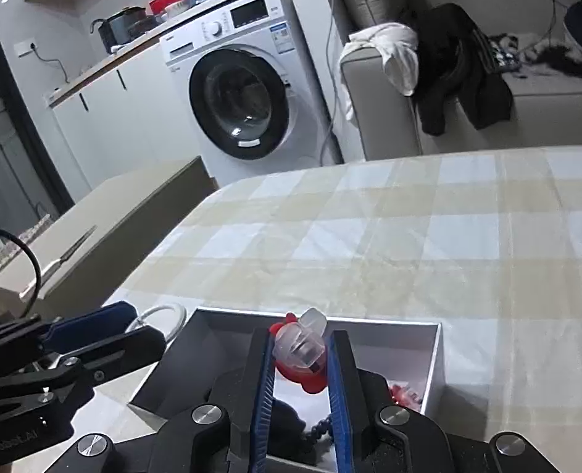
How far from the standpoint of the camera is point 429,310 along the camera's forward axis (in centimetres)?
29.0

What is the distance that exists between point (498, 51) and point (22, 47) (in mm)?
2597

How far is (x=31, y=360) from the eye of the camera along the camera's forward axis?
0.570ft

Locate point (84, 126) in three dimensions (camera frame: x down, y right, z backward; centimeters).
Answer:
(-67.2, -127.0, -201.8)

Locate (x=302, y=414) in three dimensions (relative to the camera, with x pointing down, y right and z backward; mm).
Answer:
(123, 8, -244)

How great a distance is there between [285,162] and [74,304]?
3.706 feet

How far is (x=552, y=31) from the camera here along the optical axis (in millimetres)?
971

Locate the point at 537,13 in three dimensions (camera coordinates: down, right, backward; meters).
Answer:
(-0.864, 0.939, -1.046)

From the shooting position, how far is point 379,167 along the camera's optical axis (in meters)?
0.538

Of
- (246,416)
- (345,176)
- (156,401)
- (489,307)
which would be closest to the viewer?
(246,416)

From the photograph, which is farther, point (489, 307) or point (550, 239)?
point (550, 239)

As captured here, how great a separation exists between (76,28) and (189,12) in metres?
1.446

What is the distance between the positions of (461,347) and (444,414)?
56mm

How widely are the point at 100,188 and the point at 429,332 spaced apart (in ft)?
2.854

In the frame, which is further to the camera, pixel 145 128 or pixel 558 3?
pixel 145 128

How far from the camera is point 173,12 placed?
1.413 meters

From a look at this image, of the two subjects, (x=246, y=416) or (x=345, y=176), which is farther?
(x=345, y=176)

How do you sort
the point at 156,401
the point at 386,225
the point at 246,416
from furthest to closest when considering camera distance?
the point at 386,225, the point at 156,401, the point at 246,416

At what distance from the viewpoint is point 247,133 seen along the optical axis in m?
1.492

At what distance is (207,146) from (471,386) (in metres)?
1.568

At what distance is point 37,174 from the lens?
2016 mm

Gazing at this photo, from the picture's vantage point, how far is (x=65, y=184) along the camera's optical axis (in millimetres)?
2177

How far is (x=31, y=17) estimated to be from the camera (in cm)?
176.3
